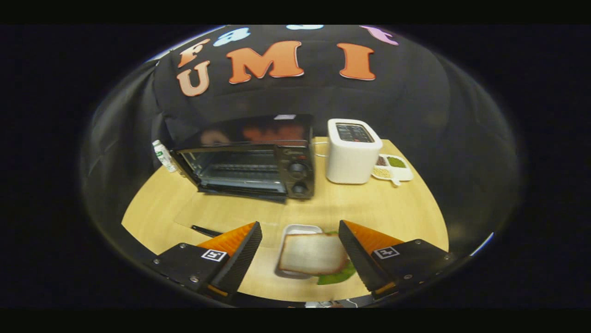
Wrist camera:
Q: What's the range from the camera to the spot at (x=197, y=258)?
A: 66 mm
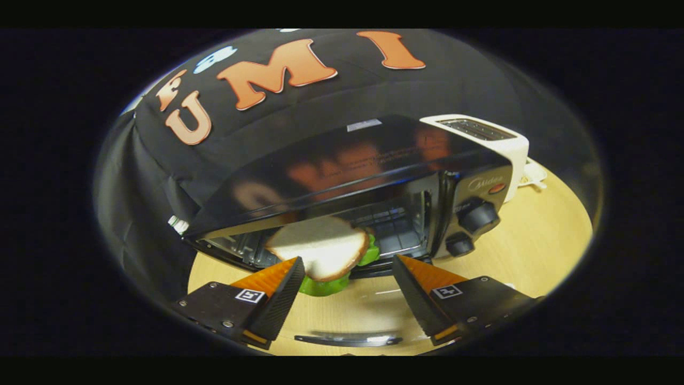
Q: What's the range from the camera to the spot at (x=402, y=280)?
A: 100 mm
